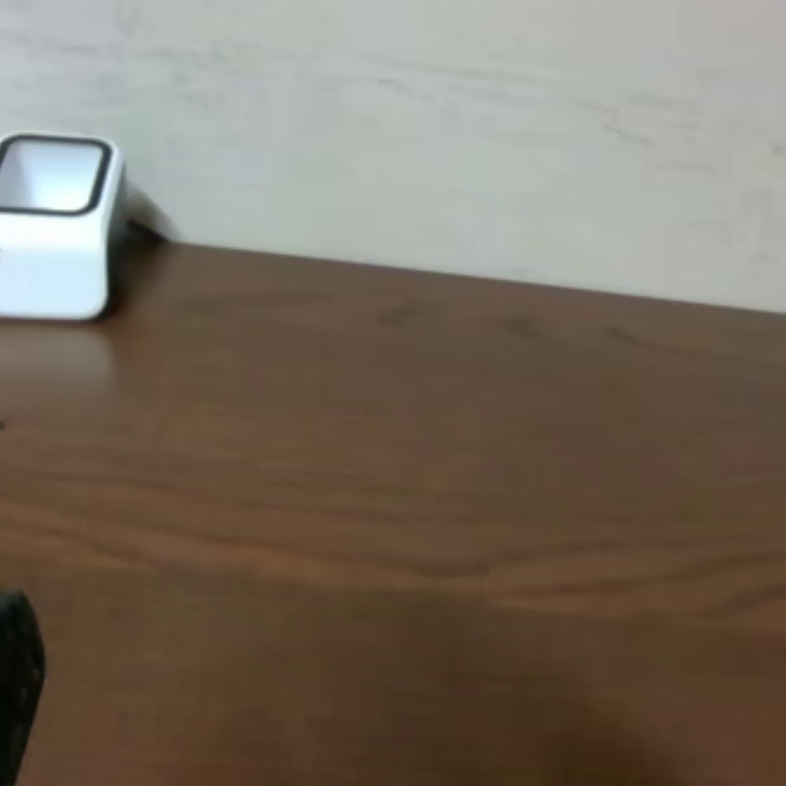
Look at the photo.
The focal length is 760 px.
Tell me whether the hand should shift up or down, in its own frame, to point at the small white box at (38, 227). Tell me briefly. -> Go down.
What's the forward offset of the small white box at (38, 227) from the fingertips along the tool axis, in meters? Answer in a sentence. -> The along-axis distance from the fingertips to the small white box at (38, 227) works out to 0.375 meters.
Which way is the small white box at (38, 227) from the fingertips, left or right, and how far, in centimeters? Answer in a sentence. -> The lateral shift required before the jaws line up with the small white box at (38, 227) is 22.5 centimeters left.
